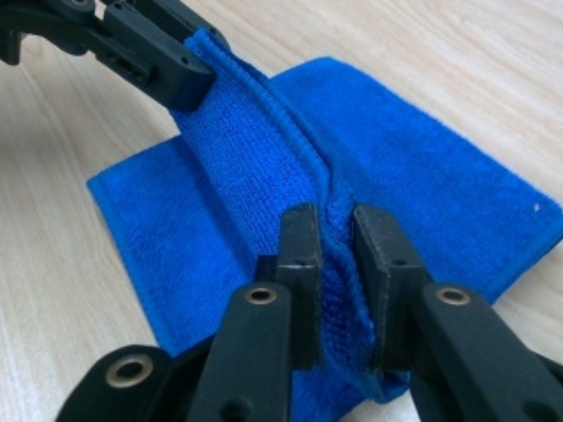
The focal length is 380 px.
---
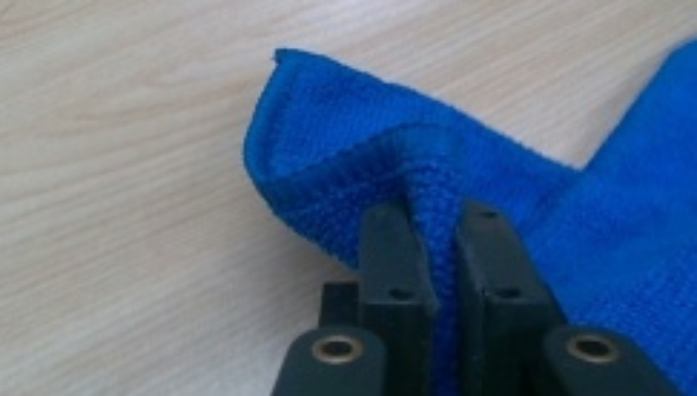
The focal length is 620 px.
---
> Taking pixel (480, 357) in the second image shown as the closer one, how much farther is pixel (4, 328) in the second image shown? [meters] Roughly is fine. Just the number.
0.07
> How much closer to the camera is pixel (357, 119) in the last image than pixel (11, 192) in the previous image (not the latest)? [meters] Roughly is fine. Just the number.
0.06
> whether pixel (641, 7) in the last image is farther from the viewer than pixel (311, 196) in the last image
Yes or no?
yes
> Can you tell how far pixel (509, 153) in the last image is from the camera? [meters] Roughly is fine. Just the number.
0.16
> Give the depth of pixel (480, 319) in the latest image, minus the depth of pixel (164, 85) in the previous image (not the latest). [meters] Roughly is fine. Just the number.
-0.06
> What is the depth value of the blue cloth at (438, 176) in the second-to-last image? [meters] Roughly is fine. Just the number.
0.15
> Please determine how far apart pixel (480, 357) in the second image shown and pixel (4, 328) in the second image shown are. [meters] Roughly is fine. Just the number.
0.12
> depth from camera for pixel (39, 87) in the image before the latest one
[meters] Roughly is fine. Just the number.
0.26
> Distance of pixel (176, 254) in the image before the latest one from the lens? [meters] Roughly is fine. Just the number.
0.15
